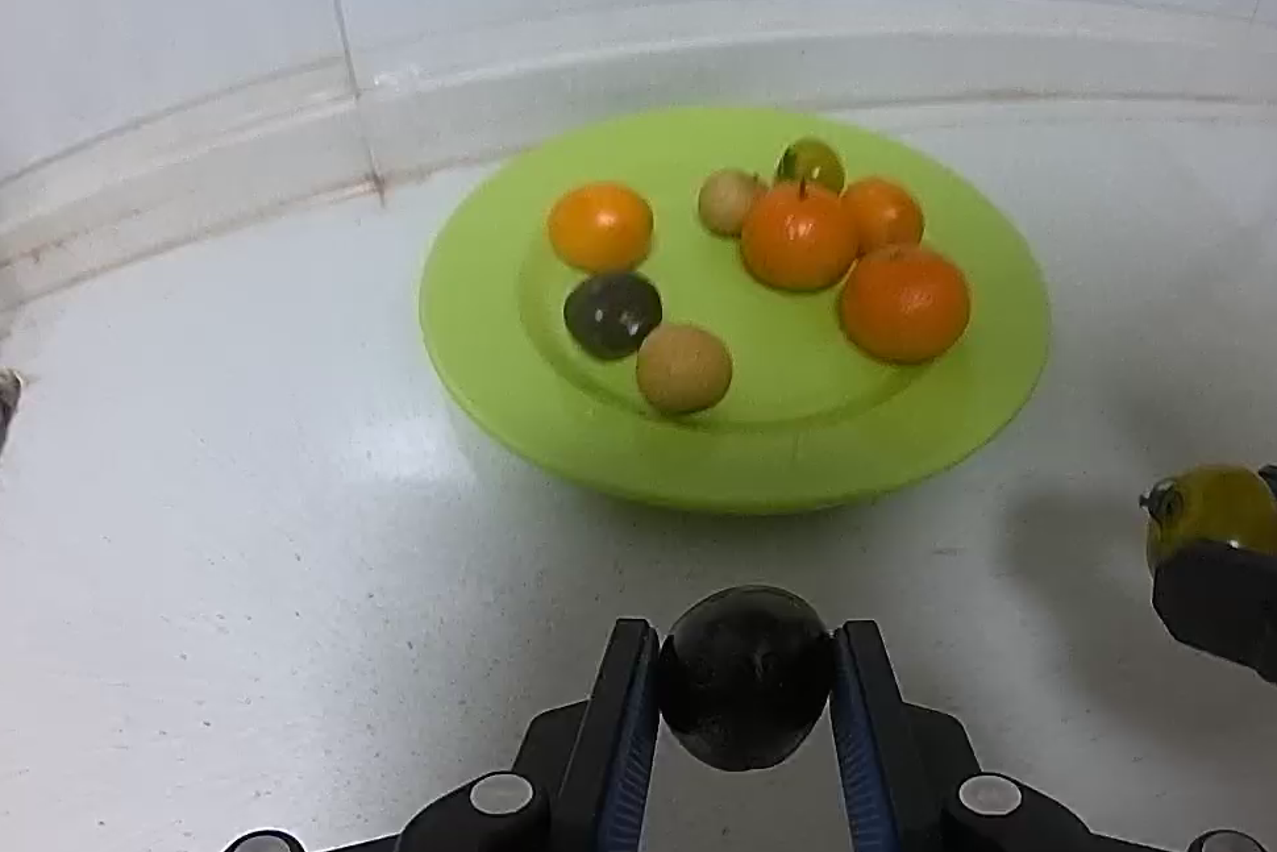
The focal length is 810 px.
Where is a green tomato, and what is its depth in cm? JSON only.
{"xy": [1210, 503], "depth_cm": 12.5}
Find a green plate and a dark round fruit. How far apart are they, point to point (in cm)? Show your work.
Green plate: at (815, 427), depth ≈ 23.7 cm
Dark round fruit: at (618, 308), depth ≈ 24.1 cm
Gap across the image ≈ 6.9 cm
Depth gap = 24.1 − 23.7 = 0.4 cm
Distance = √(gap across the image² + depth gap²) = √(6.9² + 0.4²) = 6.9 cm
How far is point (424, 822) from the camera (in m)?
0.072
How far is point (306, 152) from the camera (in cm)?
30.7
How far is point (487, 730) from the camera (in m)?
0.180
